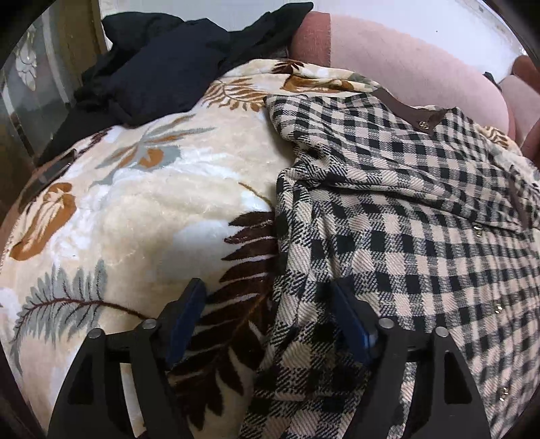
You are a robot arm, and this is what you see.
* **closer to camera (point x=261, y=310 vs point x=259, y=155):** point x=261, y=310
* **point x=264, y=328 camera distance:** 4.0 inches
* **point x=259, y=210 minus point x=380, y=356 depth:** 3.6 inches
